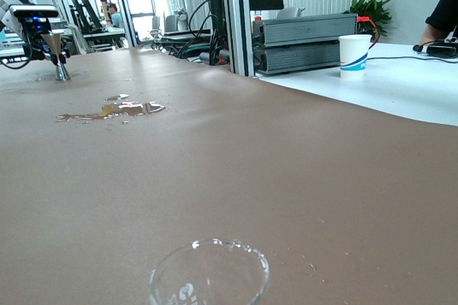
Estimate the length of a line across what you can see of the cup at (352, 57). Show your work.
True span ≈ 5.6 cm
Edge pixels: (340, 57), (366, 57)
Span in pixels = 366 − 340 = 26 px
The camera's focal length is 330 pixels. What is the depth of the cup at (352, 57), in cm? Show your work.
Distance from the camera = focal length × true span / span in pixels = 330 × 5.6 / 26 = 71.1 cm
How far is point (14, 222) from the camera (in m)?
0.289
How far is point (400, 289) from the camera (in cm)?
19.5
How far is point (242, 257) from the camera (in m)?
0.229
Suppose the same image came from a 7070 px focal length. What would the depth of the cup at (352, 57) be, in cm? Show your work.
Distance from the camera = focal length × true span / span in pixels = 7070 × 5.6 / 26 = 1522.8 cm
